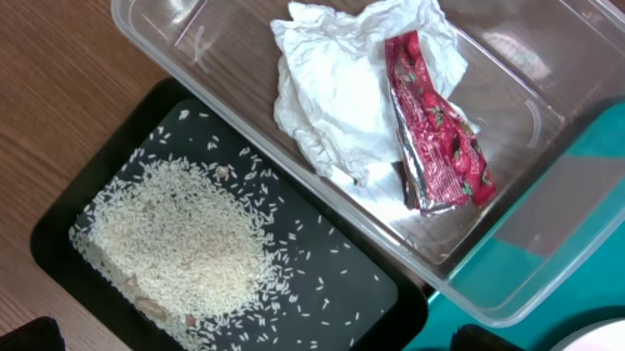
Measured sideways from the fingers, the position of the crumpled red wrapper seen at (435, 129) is 124 millimetres right.
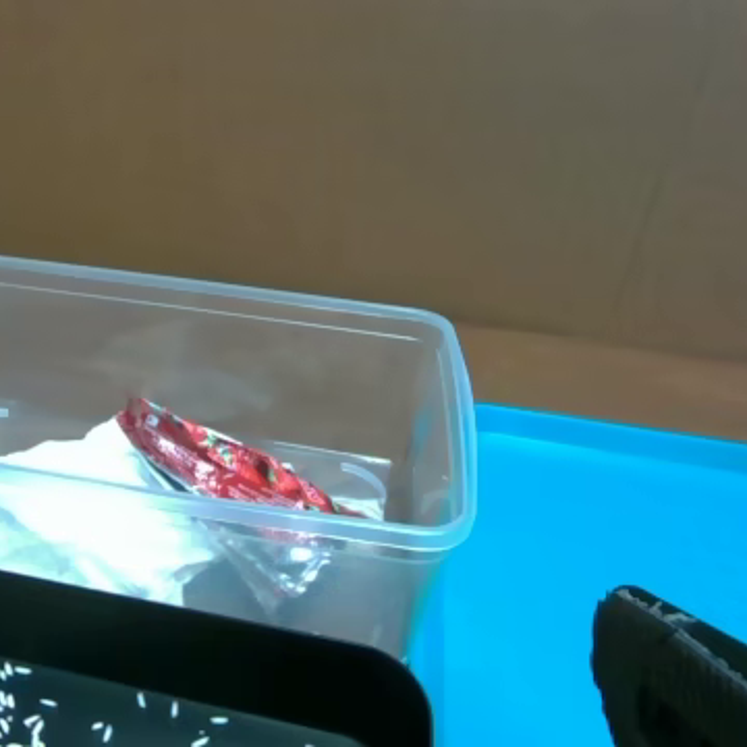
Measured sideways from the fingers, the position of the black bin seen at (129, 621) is 55 millimetres left.
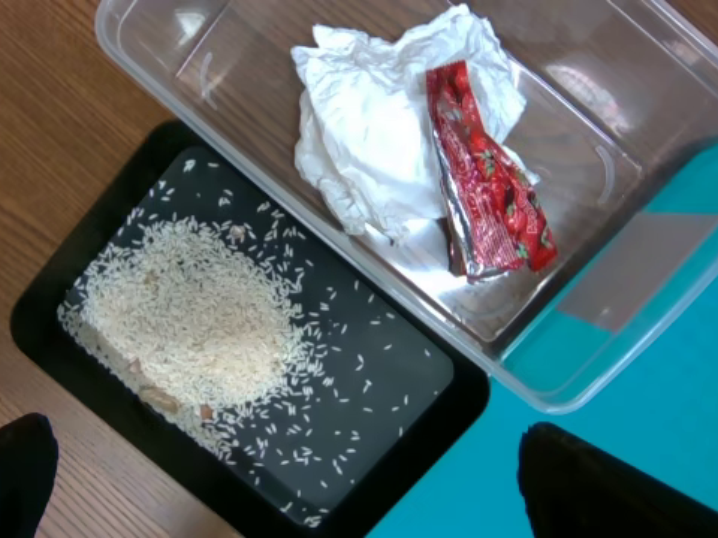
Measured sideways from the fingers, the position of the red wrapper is 118 millimetres right.
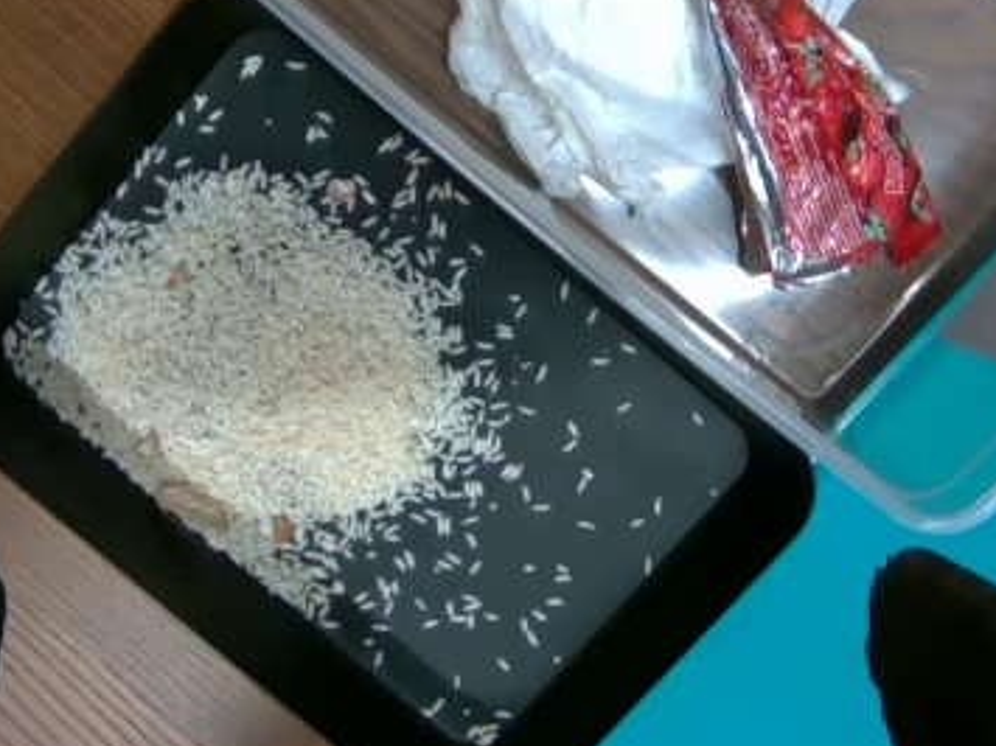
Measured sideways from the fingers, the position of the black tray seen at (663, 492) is 84 millimetres right.
